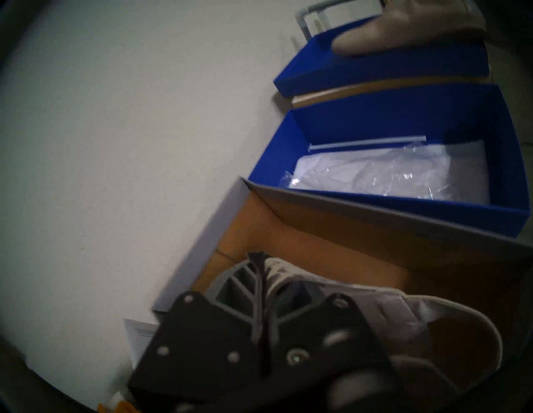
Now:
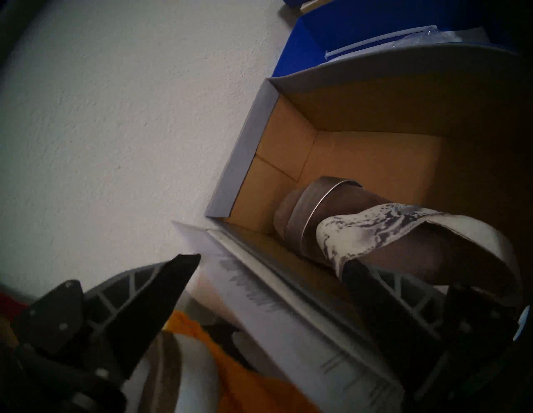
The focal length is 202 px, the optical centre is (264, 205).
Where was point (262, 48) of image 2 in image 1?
[249, 135]
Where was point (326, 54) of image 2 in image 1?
[310, 147]
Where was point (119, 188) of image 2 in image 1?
[75, 270]
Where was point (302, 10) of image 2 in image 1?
[294, 104]
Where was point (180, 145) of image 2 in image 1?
[145, 231]
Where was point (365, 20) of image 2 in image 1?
[355, 123]
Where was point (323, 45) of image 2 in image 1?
[309, 138]
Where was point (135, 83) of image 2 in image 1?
[107, 166]
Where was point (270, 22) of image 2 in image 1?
[263, 108]
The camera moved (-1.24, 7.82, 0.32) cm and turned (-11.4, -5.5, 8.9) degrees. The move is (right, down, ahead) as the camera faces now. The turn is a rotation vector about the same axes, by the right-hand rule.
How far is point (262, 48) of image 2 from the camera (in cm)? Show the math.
In image 1: (249, 135)
Lens distortion: too large to triangulate
Depth ~ 30.3 cm
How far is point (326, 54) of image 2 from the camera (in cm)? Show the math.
In image 1: (310, 147)
Lens distortion: too large to triangulate
Depth ~ 33.2 cm
